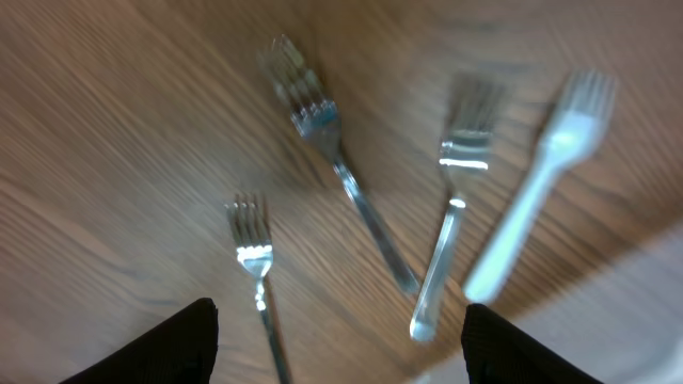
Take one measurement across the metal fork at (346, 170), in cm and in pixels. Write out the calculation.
True span ≈ 18.7 cm
Opposite edges: (273, 42), (416, 290)
Span in the image = √((416 − 273)² + (290 − 42)²) = 286 px
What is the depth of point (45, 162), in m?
0.228
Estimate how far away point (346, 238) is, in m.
0.237
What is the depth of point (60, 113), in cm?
21.5
